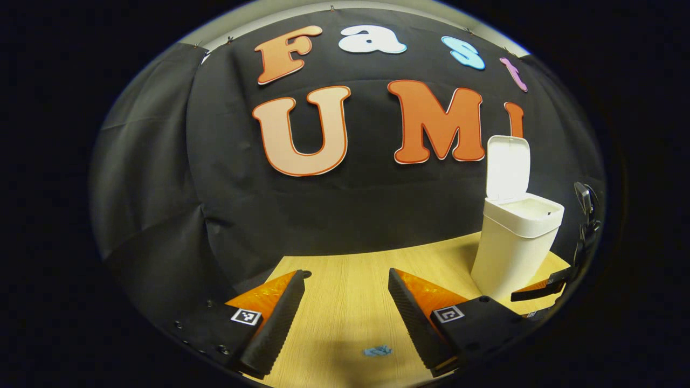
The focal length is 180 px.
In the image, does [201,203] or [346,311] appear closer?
[346,311]

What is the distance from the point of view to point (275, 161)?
0.54 meters

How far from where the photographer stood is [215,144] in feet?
1.68

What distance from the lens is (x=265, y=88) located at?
0.46 meters

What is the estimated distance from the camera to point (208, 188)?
21.46 inches

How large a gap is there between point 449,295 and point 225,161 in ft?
2.42

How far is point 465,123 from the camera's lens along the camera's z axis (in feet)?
1.46

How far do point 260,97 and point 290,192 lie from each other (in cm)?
42.6

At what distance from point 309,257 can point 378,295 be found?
0.35 meters

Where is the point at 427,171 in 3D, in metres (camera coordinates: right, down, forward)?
(0.276, -0.094, 0.516)

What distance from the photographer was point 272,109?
1.584ft

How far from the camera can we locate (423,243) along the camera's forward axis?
614 mm

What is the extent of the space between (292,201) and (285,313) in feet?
1.72

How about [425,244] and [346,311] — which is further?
[425,244]

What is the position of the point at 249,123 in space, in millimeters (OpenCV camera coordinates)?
(-353, -307, 509)

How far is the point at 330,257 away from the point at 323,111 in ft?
2.00

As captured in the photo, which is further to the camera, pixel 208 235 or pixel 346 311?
pixel 208 235

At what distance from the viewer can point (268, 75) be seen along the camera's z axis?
442mm

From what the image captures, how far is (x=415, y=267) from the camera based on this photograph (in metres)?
0.51

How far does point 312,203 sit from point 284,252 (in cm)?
29.0

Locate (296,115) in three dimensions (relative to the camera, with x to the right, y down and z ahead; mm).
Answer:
(-159, -303, 489)
